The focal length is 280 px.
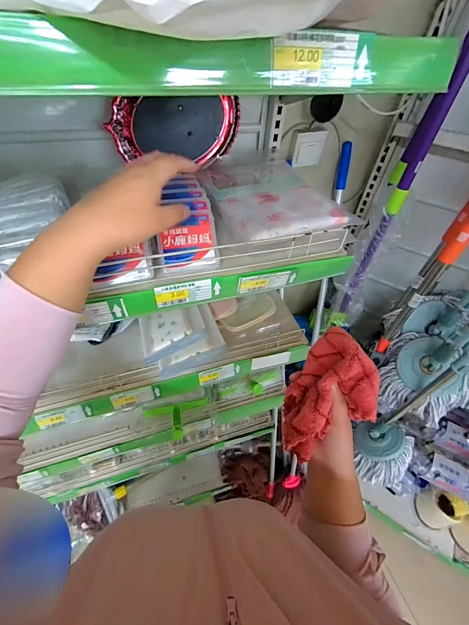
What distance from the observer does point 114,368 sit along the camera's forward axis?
2.082 ft

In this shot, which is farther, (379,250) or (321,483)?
(379,250)

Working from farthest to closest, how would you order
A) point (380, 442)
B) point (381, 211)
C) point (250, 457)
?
point (250, 457), point (380, 442), point (381, 211)

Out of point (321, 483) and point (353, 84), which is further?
point (321, 483)

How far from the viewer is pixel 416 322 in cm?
87.0

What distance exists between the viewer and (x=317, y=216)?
1.514 ft

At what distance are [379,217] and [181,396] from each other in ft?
2.17

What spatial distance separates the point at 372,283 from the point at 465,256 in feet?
0.98

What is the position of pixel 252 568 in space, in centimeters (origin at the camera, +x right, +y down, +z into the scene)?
(1.5, 22.4, 24.8)

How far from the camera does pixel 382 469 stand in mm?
911

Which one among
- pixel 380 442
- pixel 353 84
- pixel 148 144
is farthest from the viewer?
pixel 380 442

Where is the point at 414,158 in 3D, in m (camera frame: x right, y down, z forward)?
(0.375, -0.322, 0.590)

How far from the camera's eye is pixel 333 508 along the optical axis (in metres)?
0.38

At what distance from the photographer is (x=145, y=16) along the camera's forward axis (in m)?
0.15

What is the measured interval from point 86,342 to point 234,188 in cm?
44.1

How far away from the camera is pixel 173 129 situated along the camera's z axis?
53.9 centimetres

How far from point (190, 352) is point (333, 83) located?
1.428ft

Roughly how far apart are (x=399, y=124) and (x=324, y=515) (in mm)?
864

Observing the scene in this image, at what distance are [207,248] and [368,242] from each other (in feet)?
1.68

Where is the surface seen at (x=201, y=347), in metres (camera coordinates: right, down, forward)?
(-0.063, 0.066, 0.541)

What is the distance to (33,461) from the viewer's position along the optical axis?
63.8cm

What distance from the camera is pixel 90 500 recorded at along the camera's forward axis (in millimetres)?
1052

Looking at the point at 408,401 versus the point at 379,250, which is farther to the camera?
the point at 408,401
